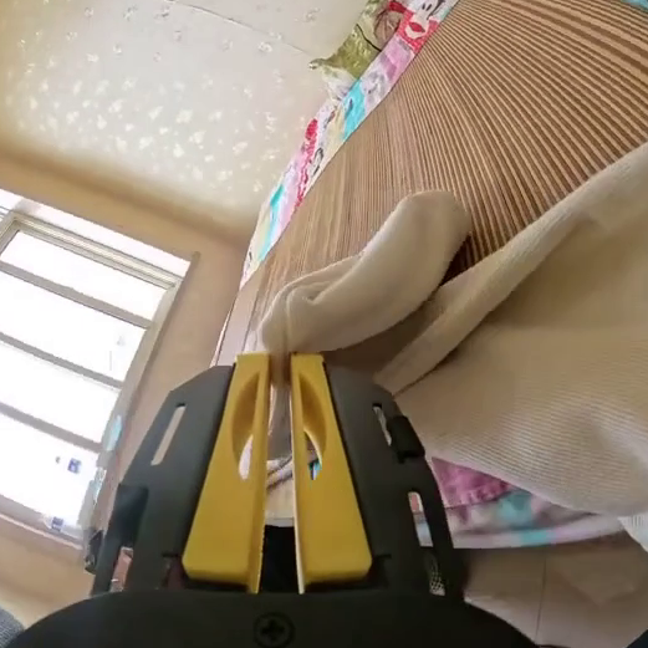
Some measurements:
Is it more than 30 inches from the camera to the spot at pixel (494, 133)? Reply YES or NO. NO
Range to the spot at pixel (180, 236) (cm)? 249.6 centimetres
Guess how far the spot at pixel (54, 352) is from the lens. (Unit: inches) 73.6 inches
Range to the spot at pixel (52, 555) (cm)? 122.6 centimetres
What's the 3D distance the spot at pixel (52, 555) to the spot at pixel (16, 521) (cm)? 28.6 centimetres
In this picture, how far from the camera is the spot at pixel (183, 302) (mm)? 2293 millimetres
